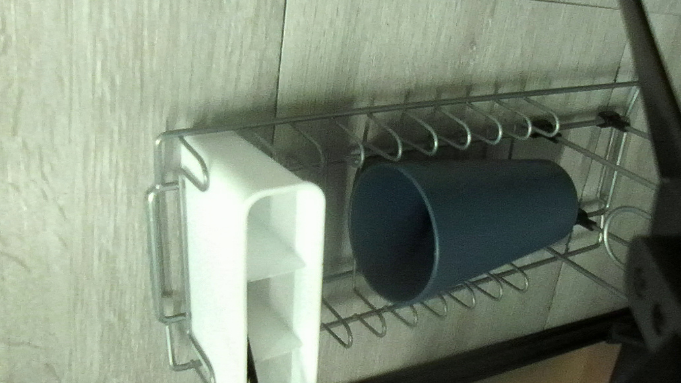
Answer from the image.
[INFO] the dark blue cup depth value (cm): 42.0
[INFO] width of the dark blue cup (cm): 7.6
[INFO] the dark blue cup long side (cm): 15.6
